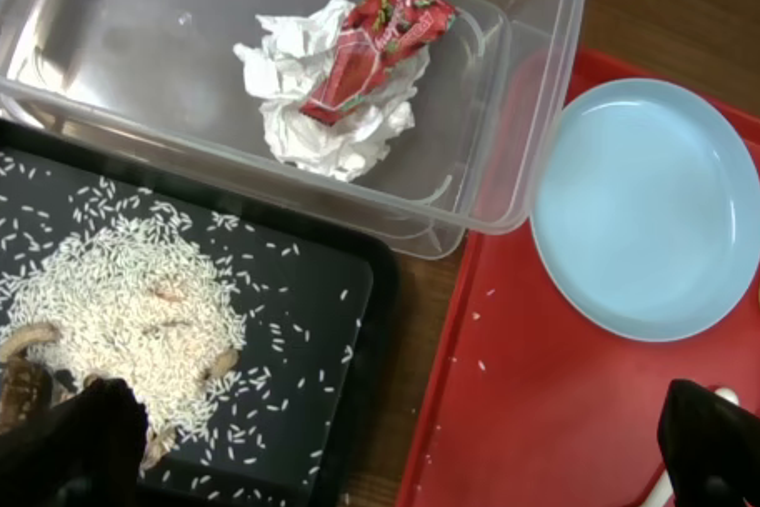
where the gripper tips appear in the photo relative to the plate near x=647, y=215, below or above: below
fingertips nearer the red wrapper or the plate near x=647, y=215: red wrapper
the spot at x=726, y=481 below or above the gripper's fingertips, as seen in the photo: below
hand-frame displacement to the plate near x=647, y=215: right 7.1 inches; down 4.0 inches; forward 11.2 inches
